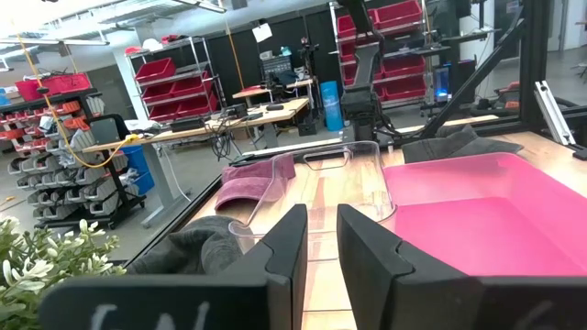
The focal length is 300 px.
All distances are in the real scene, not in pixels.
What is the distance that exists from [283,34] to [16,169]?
334.5 centimetres

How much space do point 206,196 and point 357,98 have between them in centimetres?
42.1

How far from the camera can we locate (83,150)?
2.574 metres

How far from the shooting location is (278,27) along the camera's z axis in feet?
12.814

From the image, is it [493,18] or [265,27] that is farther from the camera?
[265,27]

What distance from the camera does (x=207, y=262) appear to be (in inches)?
14.32

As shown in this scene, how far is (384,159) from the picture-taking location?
689 millimetres

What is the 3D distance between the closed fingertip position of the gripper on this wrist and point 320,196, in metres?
0.463

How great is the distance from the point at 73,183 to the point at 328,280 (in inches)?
124.23

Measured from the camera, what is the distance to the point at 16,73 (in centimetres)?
334.3

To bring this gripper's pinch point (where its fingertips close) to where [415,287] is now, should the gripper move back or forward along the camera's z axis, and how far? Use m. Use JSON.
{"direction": "back", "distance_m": 0.055}

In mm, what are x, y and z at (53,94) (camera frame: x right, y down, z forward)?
(-1985, -599, 2403)

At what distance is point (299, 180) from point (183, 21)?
15.081ft

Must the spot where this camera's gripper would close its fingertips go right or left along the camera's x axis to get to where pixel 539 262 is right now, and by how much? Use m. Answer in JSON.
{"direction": "right", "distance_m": 0.252}

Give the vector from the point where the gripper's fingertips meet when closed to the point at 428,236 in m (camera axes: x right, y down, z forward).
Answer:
(0.168, 0.073, 0.288)

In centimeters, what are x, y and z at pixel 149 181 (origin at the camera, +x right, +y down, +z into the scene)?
(-160.9, 15.3, 323.6)

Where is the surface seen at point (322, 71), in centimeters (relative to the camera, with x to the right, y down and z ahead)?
(33.9, -124.0, 383.1)

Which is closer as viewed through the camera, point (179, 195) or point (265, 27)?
point (179, 195)

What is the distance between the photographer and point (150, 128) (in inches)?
98.48

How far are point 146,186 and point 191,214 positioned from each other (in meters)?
2.949

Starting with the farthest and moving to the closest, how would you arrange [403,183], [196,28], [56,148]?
[196,28] > [56,148] > [403,183]

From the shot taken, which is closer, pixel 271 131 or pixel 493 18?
pixel 271 131

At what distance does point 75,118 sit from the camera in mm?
2624

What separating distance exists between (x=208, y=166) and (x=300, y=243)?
3712 millimetres

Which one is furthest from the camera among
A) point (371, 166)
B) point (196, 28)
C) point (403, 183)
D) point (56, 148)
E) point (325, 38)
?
point (196, 28)

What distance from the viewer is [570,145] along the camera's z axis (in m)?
0.558

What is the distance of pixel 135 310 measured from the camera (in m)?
0.034
